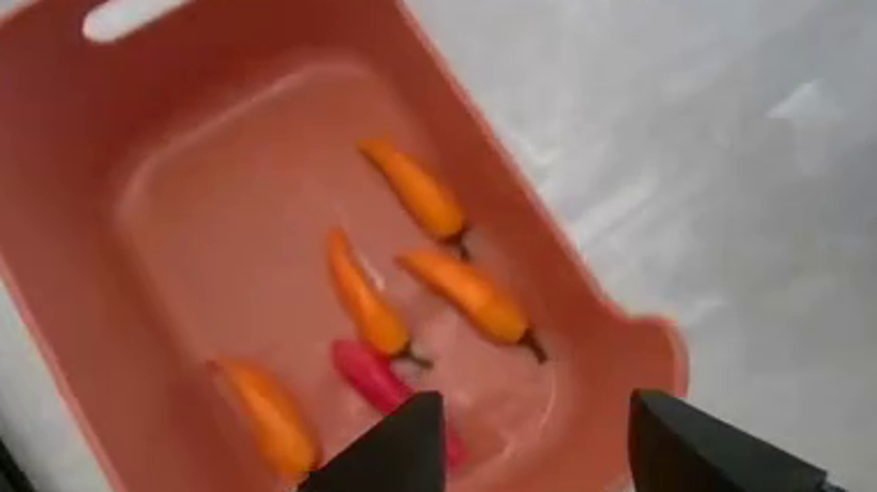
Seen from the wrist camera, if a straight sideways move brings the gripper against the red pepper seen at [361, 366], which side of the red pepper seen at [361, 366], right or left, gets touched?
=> Right.
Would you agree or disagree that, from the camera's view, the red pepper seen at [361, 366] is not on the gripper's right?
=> Agree.
